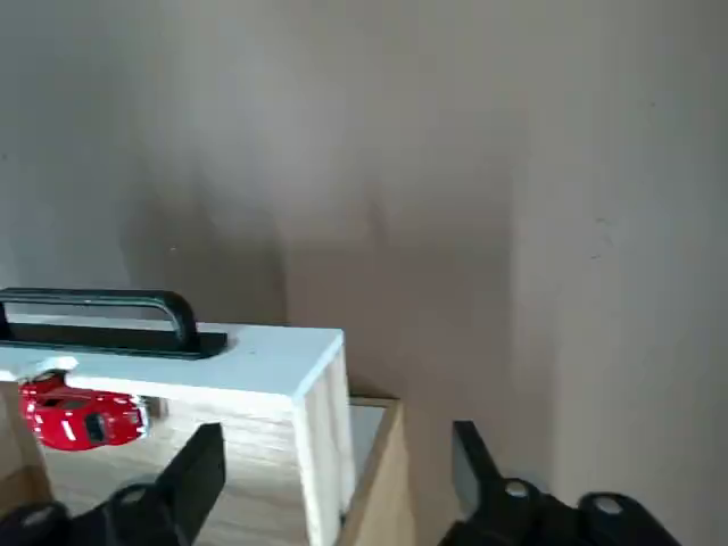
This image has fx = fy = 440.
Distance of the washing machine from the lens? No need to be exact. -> The camera can't see the washing machine from here.
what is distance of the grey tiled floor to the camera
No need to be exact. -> I don't see the grey tiled floor anywhere in the frame.
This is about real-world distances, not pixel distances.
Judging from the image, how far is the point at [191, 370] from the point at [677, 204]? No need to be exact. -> about 34 cm
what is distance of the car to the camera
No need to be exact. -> about 26 cm
